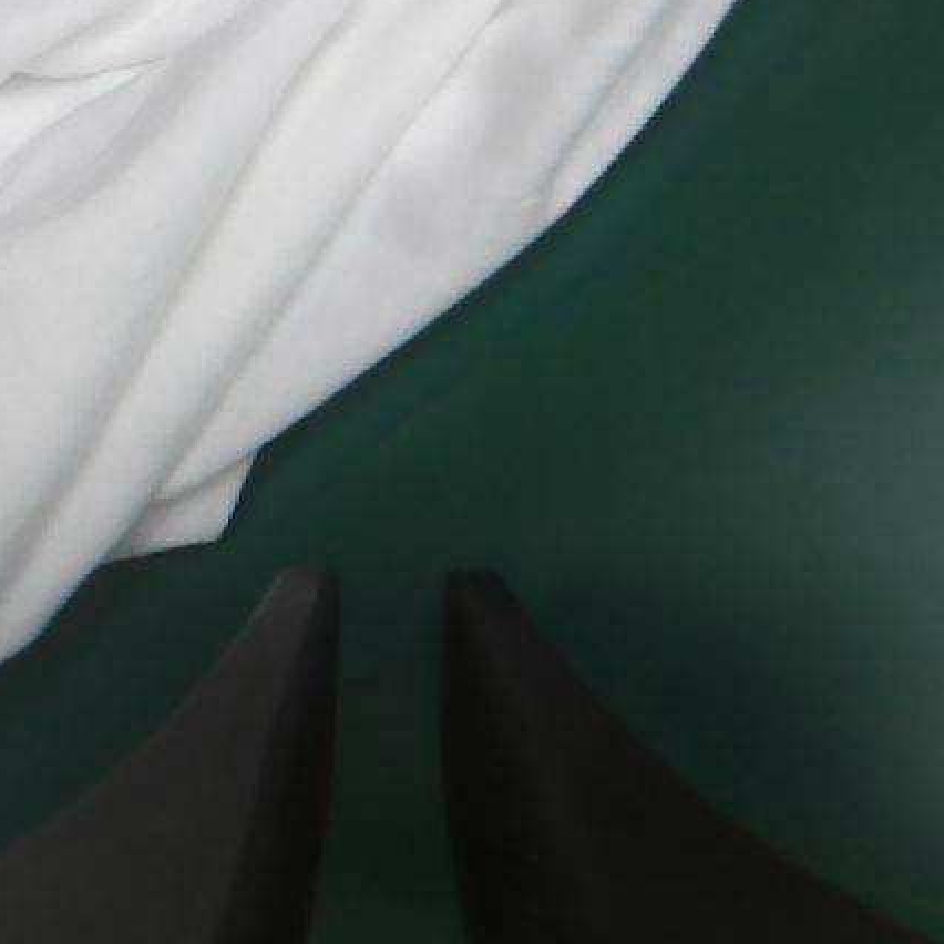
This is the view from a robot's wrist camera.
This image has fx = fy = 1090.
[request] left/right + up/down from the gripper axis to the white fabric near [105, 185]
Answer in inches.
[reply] left 1.7 in, then up 1.5 in
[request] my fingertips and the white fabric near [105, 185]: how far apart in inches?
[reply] 3.4 in
